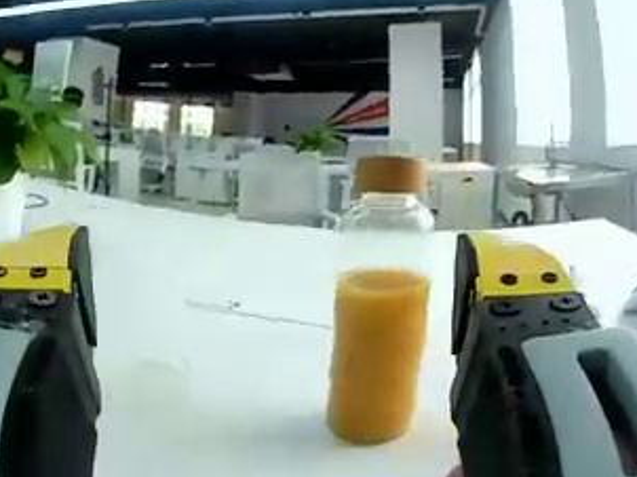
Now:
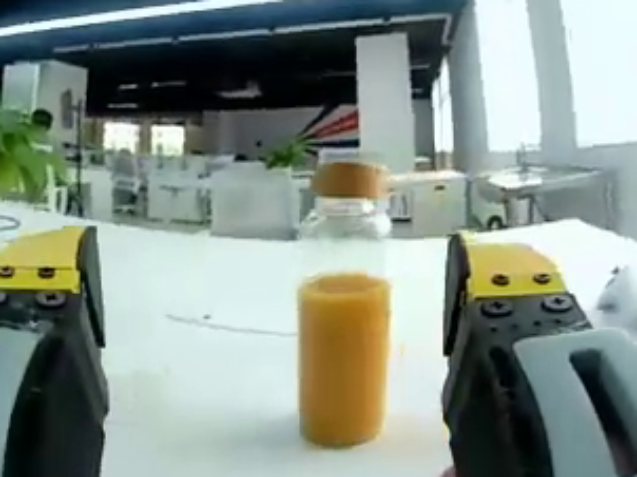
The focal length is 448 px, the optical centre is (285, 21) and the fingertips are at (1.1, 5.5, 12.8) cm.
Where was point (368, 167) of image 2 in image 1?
[411, 160]
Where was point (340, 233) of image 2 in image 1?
[382, 226]
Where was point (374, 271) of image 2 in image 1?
[412, 266]
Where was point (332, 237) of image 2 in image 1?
[374, 230]
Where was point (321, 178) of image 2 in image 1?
[368, 171]
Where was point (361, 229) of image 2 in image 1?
[404, 223]
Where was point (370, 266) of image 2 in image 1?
[407, 261]
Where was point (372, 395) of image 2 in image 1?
[404, 392]
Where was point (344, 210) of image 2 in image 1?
[388, 204]
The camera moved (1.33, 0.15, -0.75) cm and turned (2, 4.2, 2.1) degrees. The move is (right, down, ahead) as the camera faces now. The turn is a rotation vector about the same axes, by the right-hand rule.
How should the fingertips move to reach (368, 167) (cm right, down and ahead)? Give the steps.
Same point in image 1: (411, 160)
Lens distortion: too large to triangulate
Depth by eye ~ 28.1 cm
Right of the camera ~ 5.4 cm
Down from the camera ~ 9.6 cm
Offset = (right, down, depth) - fingertips = (5.4, 9.6, 28.1) - (1.1, 5.5, 12.8) = (4.3, 4.1, 15.3) cm
Between the fingers? no
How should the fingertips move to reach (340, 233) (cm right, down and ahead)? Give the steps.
Same point in image 1: (382, 226)
Lens distortion: too large to triangulate
Depth by eye ~ 26.4 cm
Right of the camera ~ 3.5 cm
Down from the camera ~ 13.6 cm
Offset = (right, down, depth) - fingertips = (3.5, 13.6, 26.4) - (1.1, 5.5, 12.8) = (2.4, 8.1, 13.6) cm
Between the fingers? no
